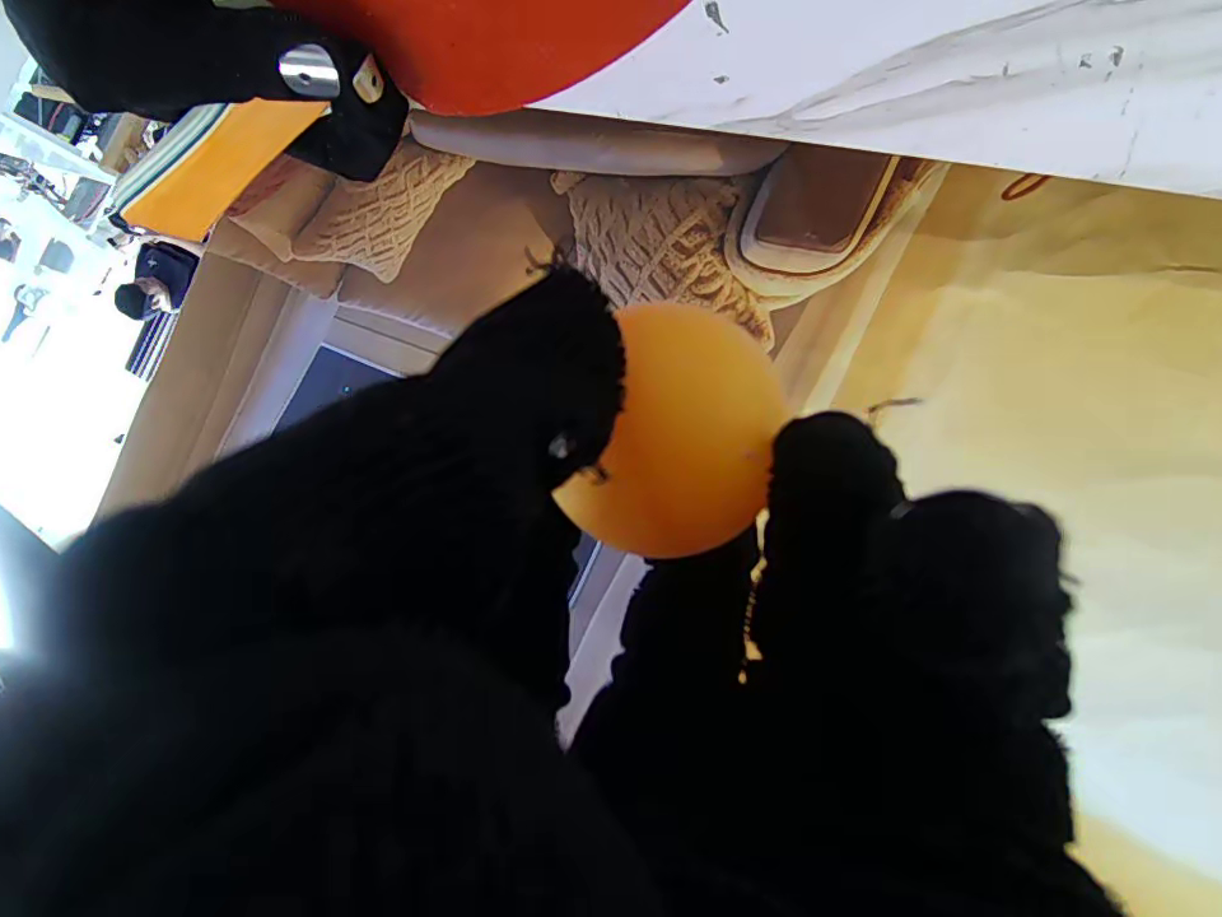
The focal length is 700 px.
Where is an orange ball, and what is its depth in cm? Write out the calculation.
Location: (674, 498)
Edges: (640, 554), (722, 317)
Apparent size = sqrt((722 - 640)**2 + (554 - 317)**2) = 251 px
Real size ~ 4.2 cm
Distance from the camera = focal length * real size / apparent size = 700 * 4.2 / 251 = 11.7 cm
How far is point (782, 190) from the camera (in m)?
0.58
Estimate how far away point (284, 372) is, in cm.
88.9
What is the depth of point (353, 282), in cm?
85.6
